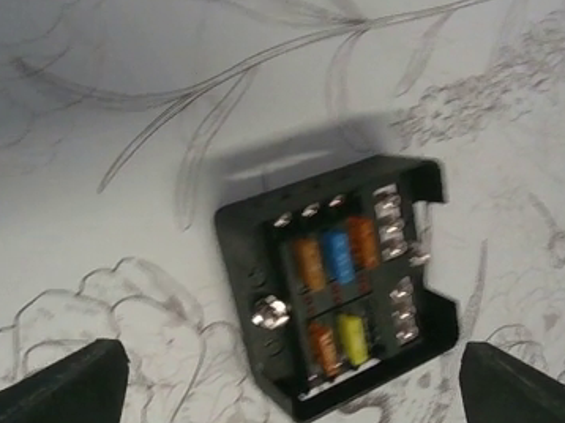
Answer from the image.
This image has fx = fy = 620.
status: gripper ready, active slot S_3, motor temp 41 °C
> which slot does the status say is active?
the active slot is S_3.
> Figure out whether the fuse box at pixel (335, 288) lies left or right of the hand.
Right
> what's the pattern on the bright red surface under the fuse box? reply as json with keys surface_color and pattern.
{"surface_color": "whitish grey, not bright red", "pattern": "thin dark line drawings, like plants and curvy outlines"}
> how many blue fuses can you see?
just one
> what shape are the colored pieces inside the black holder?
they're small, flat rectangular pieces.
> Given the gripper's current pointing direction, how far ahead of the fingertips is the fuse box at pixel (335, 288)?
Approximately 2.7 inches
